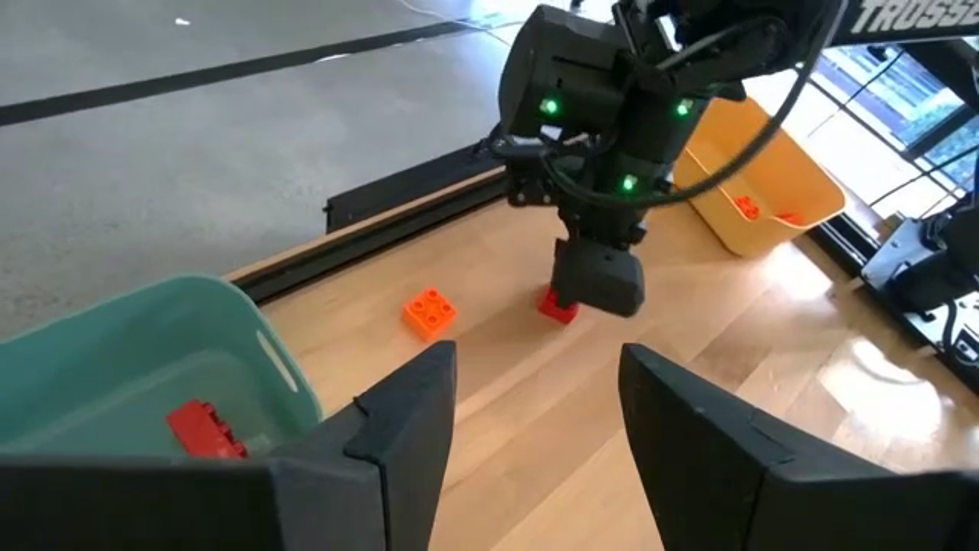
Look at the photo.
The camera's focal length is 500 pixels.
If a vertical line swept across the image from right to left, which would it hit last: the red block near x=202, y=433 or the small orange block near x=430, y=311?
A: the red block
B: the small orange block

A: the red block

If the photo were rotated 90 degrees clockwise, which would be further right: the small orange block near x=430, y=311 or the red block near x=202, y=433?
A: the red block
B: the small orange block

B: the small orange block

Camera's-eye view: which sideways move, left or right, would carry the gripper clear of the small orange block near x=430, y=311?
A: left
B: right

B: right

